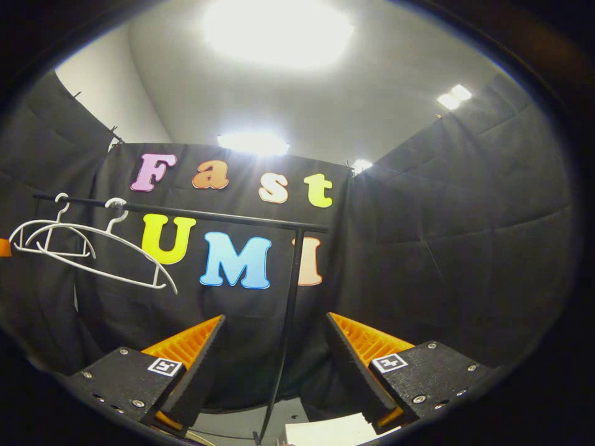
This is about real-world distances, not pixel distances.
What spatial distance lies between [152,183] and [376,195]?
1355mm

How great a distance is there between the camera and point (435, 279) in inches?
21.23

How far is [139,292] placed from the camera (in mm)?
662

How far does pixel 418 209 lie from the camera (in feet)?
2.37

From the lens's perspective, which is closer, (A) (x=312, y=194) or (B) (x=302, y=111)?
(A) (x=312, y=194)

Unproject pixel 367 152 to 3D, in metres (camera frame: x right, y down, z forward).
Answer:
(1.141, -1.259, 2.835)

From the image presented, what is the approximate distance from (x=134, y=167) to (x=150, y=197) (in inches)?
13.48

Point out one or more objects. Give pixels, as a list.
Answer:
- rail [187,214]

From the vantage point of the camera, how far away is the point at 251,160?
1226mm

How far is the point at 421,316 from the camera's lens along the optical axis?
52.3 centimetres

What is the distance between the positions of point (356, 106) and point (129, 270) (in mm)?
2801

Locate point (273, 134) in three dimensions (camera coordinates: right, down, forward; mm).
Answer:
(-324, -1464, 2611)

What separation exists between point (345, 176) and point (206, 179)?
930mm

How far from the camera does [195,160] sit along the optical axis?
1118mm

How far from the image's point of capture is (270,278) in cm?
94.2

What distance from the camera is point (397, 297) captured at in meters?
0.67

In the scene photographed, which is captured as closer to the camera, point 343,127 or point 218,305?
point 218,305
